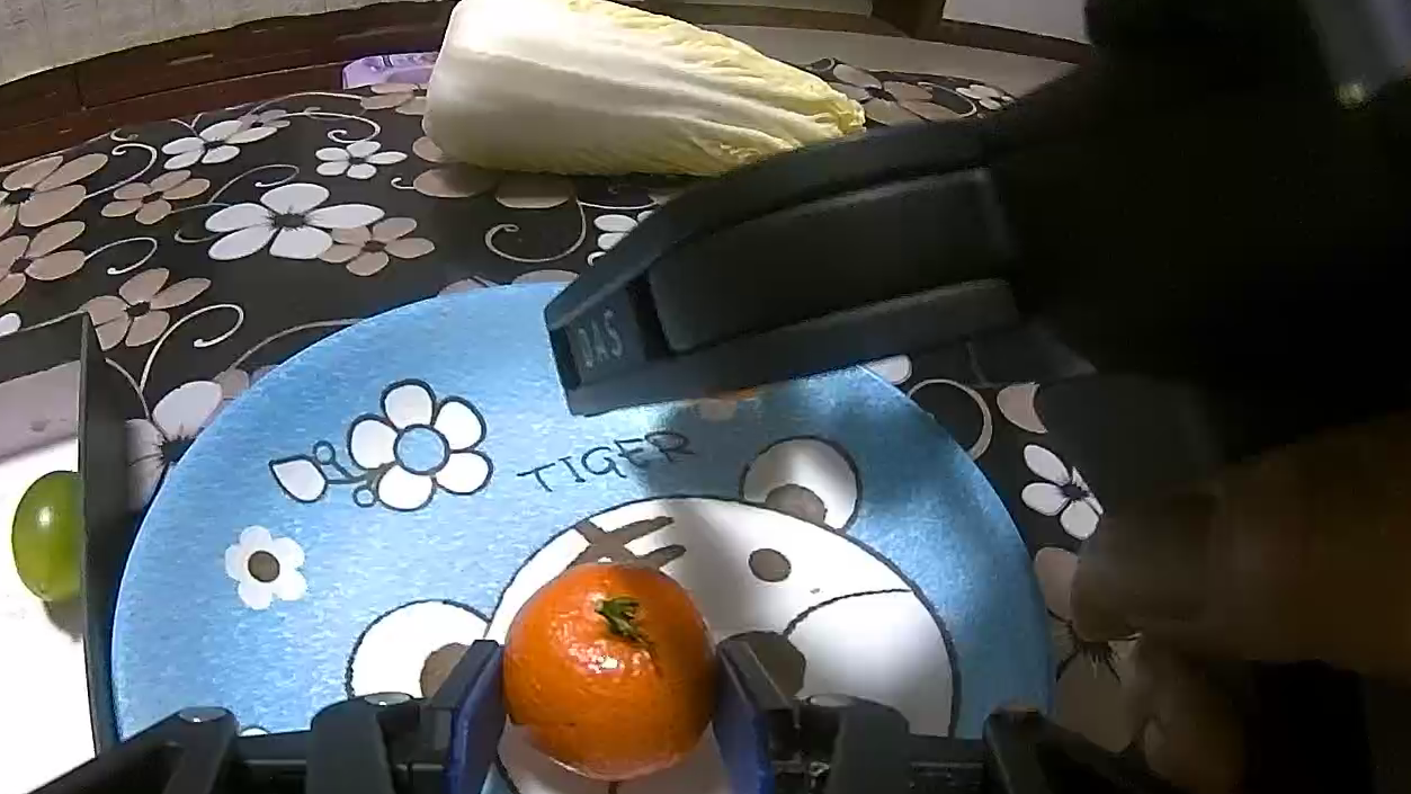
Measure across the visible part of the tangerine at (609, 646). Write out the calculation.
Actual size: about 3.9 cm
Endpoints: (609, 561), (609, 783)
Apparent size = 783 - 561 = 222 px
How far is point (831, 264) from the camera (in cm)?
7.1
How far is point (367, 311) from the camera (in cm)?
29.1
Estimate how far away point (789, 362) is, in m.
0.08
